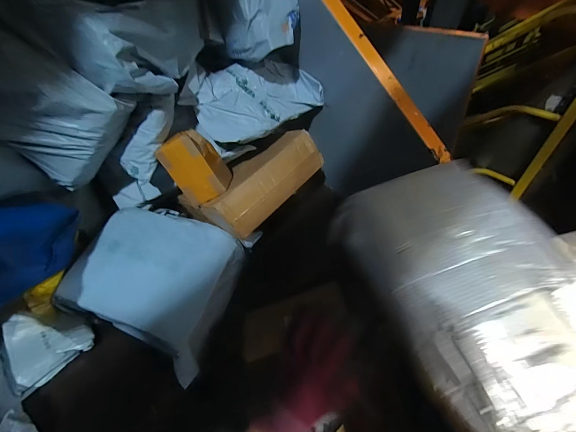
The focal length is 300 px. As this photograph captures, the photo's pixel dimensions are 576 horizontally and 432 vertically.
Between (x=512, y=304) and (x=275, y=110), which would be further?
(x=275, y=110)

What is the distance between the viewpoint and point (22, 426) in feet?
1.60

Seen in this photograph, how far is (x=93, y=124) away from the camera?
0.48 metres

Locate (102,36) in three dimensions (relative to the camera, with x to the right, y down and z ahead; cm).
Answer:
(-24.1, -23.4, 39.0)

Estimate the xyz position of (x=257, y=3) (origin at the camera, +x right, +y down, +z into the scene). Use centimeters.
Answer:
(-5.2, -36.5, 51.4)

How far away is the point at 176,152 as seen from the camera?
543 mm

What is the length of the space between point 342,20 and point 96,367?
31.23 inches

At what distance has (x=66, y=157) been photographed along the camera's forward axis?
20.58 inches

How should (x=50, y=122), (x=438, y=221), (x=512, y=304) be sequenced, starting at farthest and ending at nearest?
(x=50, y=122) → (x=438, y=221) → (x=512, y=304)

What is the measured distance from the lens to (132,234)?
636 mm

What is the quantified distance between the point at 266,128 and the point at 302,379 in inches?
17.80

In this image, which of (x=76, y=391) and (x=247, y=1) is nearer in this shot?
(x=247, y=1)

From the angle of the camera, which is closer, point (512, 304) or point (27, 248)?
point (512, 304)

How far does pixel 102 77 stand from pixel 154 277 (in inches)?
14.02

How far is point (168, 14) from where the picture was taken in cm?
48.4

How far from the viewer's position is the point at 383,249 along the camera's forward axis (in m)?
0.39

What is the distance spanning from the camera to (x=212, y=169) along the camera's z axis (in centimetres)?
56.6

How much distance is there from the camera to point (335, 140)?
76.8 centimetres

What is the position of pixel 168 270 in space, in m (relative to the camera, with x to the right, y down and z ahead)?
(-0.237, 0.108, 0.594)

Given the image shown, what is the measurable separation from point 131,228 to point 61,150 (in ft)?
0.65

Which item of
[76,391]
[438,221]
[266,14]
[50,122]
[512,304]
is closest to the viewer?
[512,304]

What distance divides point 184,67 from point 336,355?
0.54m

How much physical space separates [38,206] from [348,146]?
27.15 inches
